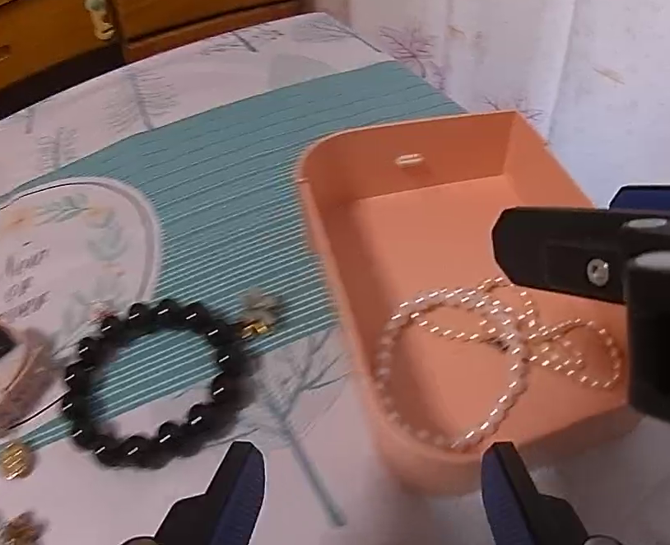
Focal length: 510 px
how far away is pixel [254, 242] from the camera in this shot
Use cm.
~27.5 centimetres
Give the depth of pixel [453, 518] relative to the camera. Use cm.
~17.2 centimetres
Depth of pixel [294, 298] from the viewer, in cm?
~24.7 centimetres
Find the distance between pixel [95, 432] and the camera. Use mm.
~194 millimetres
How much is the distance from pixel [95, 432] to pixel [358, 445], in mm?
~114 millimetres
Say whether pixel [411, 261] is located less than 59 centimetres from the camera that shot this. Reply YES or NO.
YES
